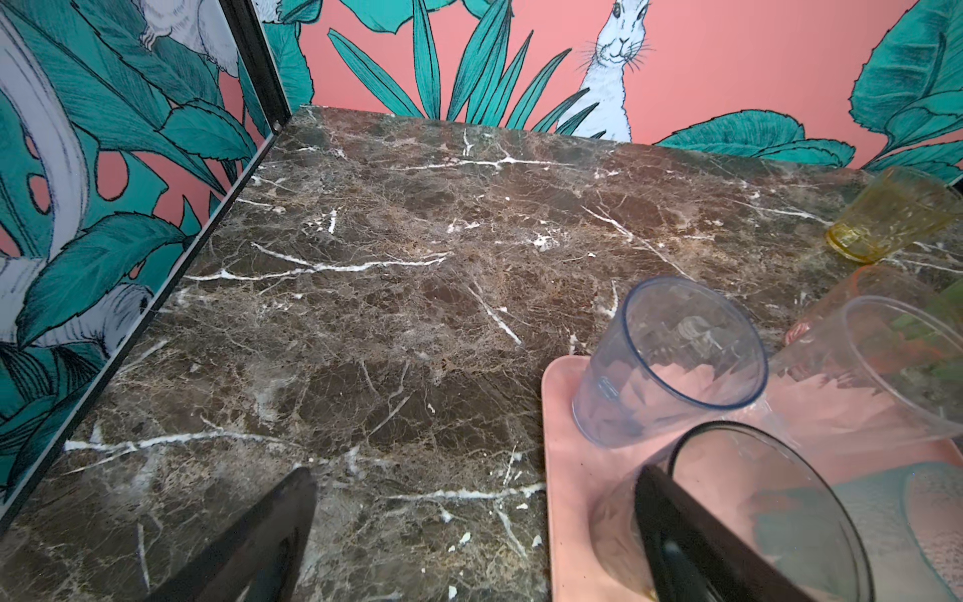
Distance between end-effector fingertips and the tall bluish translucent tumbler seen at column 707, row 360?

21.0 cm away.

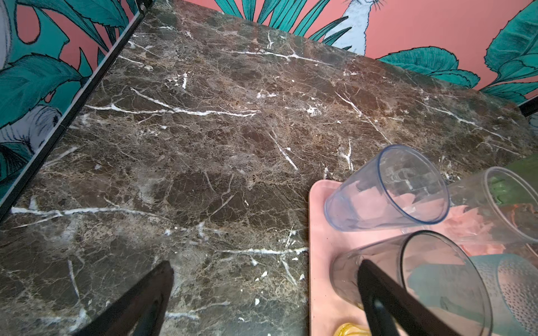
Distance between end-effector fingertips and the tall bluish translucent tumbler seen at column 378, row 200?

15.5 cm away.

